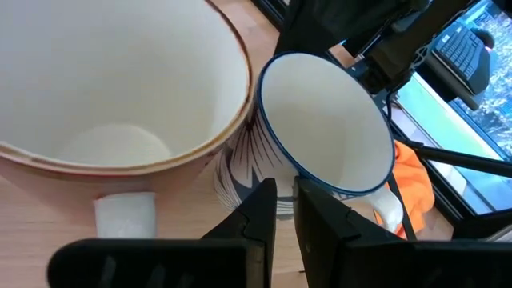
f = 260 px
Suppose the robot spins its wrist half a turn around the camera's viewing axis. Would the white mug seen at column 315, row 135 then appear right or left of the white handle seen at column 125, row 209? left
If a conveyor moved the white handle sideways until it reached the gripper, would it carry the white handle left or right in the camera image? right
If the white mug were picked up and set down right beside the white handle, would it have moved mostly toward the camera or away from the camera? toward the camera
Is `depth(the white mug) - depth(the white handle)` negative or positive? positive
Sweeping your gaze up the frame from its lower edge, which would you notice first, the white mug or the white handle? the white handle
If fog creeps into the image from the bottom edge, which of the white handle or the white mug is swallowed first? the white handle
